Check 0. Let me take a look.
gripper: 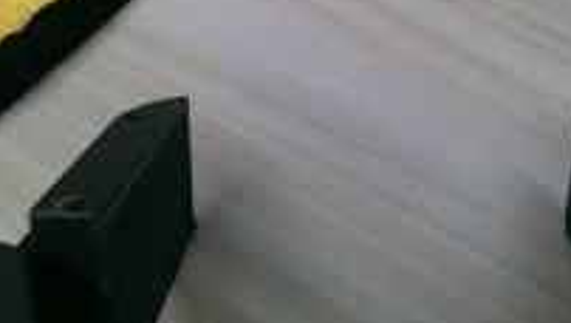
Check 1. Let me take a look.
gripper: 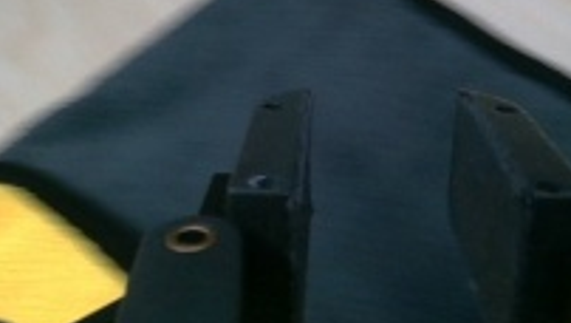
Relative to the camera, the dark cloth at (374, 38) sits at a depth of 202 millimeters.
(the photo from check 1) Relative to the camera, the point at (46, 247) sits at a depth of 181 millimeters.
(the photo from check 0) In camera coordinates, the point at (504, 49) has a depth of 120 millimeters.
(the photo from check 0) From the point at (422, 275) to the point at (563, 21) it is 62 millimeters.
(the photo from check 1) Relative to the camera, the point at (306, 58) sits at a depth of 204 millimeters.
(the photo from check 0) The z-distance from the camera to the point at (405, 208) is 108 millimeters.
